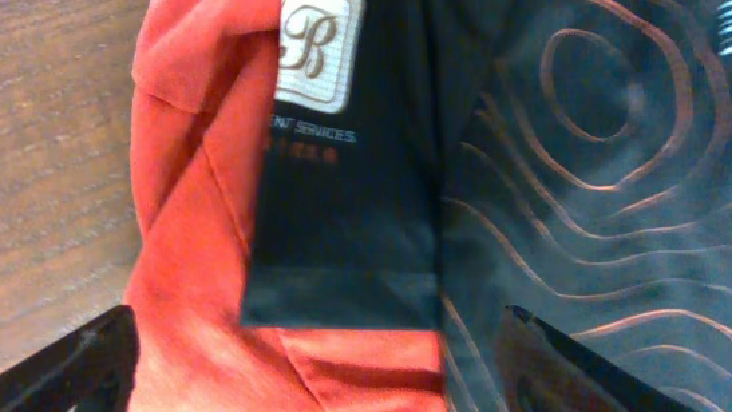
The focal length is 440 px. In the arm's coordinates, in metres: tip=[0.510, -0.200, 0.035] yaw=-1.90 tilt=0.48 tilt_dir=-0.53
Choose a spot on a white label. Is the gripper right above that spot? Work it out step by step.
White label: pixel (321, 3)
Going straight down, the gripper lands at: (304, 308)
Error right in the picture ≈ 0.003 m
Error up in the picture ≈ 0.087 m
Picture right, in the arm's axes = (cos(yaw), sin(yaw)) = (cos(-1.90), sin(-1.90)) = (-0.323, -0.946)
Picture up, in the arm's axes = (-sin(yaw), cos(yaw)) = (0.946, -0.323)
Move = error right × picture right + error up × picture up = 0.003 × (-0.323, -0.946) + 0.087 × (0.946, -0.323) = (0.081, -0.031) m
New position = tip + move = (0.510, -0.200) + (0.081, -0.031) = (0.591, -0.231) m
Distance to move = √(0.081² + (-0.031)²) = 0.087 m
Lined up (within 0.02 m)? 0.087 ≥ 0.02, so no
